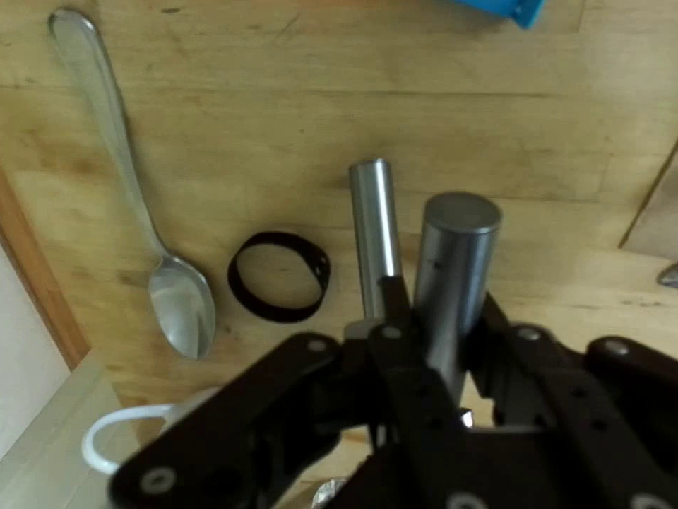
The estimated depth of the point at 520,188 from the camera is 23 cm.
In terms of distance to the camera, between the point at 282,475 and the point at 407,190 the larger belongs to the point at 407,190.
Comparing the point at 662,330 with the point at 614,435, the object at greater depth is the point at 662,330.
